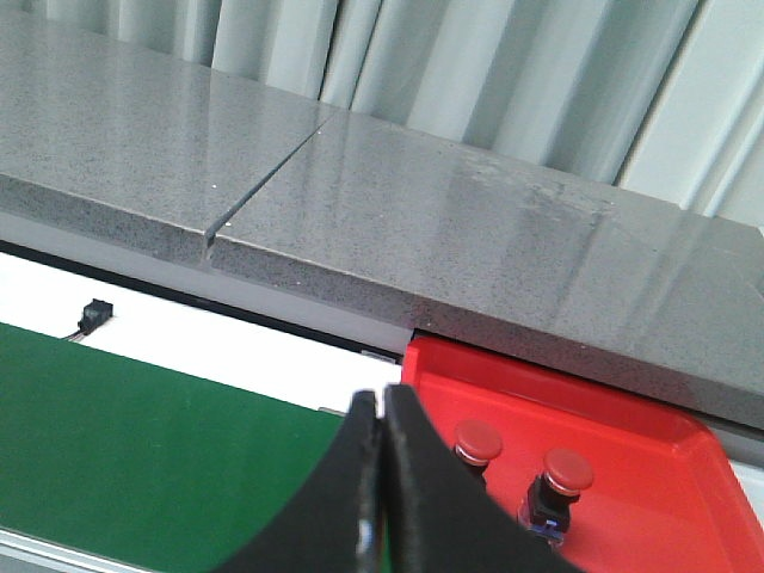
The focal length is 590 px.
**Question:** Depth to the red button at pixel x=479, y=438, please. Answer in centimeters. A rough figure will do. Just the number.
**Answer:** 45

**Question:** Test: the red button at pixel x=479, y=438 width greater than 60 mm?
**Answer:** No.

